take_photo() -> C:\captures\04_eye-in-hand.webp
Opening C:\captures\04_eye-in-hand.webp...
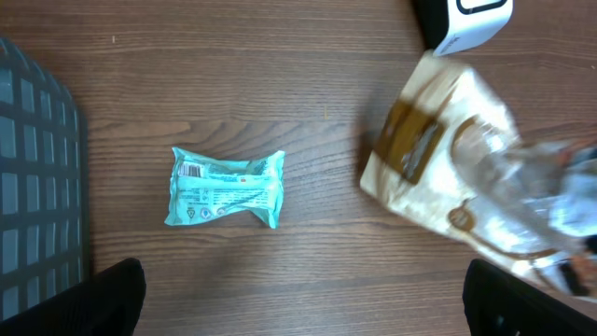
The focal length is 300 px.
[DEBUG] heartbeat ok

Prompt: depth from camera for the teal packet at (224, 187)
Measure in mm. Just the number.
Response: 320

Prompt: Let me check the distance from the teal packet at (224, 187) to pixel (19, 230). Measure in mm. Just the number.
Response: 162

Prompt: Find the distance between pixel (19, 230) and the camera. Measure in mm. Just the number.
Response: 199

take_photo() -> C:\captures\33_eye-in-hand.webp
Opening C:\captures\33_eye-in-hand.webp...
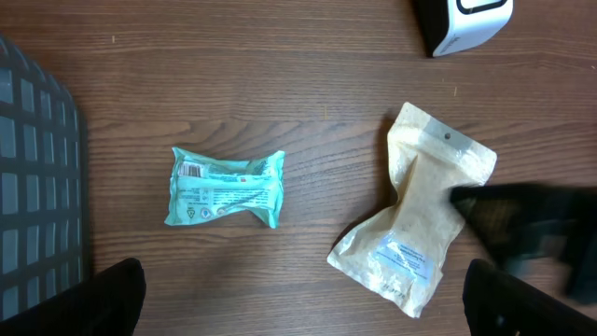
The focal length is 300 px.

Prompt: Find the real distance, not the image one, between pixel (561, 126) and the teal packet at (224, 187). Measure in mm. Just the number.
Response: 475

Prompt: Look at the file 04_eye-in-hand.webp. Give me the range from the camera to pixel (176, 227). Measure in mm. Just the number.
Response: 339

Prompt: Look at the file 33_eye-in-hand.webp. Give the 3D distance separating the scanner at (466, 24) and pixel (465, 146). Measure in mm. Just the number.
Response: 141

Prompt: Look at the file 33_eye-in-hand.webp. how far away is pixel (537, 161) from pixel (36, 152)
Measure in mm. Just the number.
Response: 565

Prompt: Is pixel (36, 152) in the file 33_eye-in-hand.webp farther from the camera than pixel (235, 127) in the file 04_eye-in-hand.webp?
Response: No.

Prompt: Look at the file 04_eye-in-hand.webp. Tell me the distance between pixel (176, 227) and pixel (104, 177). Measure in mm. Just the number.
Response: 96

